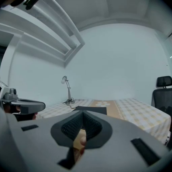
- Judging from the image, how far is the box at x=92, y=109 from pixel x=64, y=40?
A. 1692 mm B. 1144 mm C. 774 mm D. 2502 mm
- B.
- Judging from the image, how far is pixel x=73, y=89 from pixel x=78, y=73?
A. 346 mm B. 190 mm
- A.
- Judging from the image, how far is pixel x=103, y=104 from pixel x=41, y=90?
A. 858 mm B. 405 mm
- A.
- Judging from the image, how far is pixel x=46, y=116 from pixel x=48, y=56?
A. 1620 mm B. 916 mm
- B.
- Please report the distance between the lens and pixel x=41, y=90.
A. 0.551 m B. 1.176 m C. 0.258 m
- A.
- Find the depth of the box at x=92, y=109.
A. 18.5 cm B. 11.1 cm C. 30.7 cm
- C.
